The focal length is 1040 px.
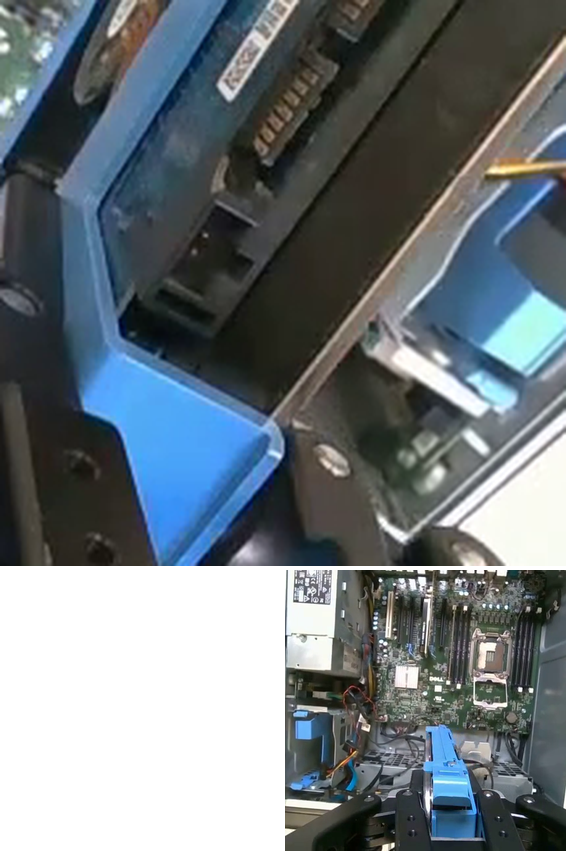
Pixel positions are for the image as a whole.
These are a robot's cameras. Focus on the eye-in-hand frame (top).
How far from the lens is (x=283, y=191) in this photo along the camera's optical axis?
12.3 centimetres

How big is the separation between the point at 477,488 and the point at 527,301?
0.241 feet

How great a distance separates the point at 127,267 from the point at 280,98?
0.028 m

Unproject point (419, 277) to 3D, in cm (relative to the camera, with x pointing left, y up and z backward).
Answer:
(-4.4, 0.1, -36.0)

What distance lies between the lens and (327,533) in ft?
0.361

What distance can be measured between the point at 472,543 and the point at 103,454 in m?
0.052

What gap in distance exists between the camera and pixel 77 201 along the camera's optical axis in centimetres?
14.8

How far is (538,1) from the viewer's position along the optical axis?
0.118m

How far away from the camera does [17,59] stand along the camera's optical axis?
1.397 feet

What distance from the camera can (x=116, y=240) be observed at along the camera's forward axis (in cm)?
13.7

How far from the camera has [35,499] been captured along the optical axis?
0.266 ft

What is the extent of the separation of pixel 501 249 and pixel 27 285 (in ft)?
0.961

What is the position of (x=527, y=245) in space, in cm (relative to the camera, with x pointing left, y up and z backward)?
(-8.7, 1.3, -40.6)

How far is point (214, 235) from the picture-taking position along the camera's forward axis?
0.406 ft

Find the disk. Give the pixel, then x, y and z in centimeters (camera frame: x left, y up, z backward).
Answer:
(401,6), at (-1.2, 3.0, -11.9)
